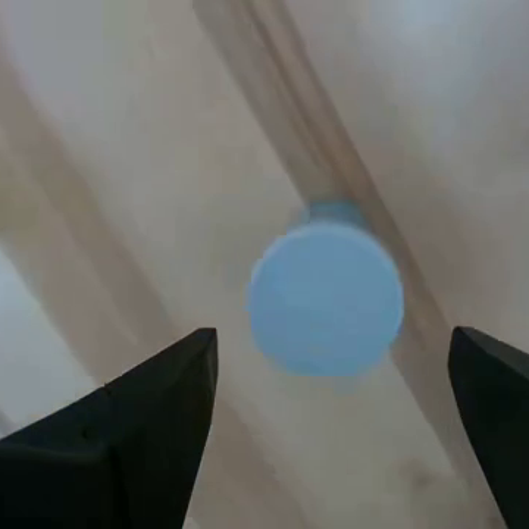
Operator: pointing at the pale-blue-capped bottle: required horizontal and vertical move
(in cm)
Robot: left by 0.5, up by 2.4
